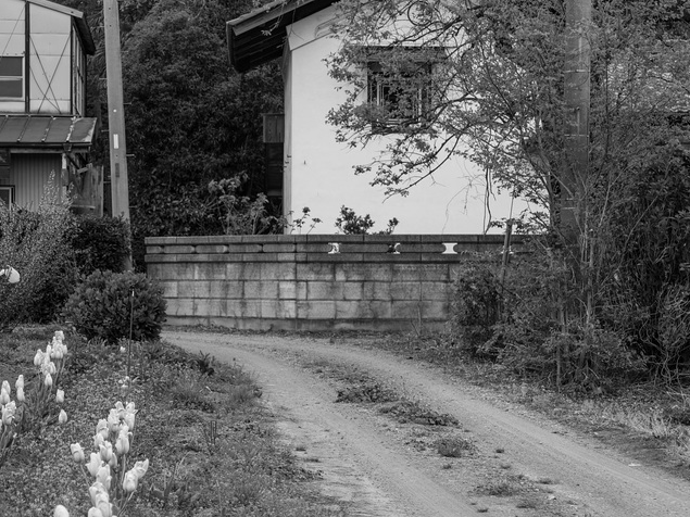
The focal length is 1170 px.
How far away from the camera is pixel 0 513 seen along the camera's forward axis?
5984 millimetres

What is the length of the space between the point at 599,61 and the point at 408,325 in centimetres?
677

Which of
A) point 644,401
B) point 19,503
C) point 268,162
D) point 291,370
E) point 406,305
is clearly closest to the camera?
point 19,503

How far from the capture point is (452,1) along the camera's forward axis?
19415mm

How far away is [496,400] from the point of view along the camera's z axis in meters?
12.1

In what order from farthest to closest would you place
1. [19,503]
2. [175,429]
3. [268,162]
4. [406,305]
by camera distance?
[268,162], [406,305], [175,429], [19,503]

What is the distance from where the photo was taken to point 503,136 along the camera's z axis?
13141 millimetres

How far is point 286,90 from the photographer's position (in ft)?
85.6

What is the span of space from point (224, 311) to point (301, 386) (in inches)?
275

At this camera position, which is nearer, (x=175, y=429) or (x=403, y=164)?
(x=175, y=429)

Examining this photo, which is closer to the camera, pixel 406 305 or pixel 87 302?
pixel 87 302

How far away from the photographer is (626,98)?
1241 centimetres

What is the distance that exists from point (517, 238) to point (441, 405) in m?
5.46

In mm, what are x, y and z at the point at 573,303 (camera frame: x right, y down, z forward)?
(2453, 486, 12622)

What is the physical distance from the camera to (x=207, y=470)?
25.2 feet

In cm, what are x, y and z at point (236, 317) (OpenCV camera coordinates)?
(-182, 99, 1947)

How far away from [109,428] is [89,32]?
2514 centimetres

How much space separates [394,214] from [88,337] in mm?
11257

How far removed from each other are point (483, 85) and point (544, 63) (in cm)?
72

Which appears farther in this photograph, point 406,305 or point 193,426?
point 406,305

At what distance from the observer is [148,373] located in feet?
38.4

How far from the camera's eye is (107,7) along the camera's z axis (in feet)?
71.0

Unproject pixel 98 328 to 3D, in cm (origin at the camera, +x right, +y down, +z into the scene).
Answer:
(-288, 82, 1356)
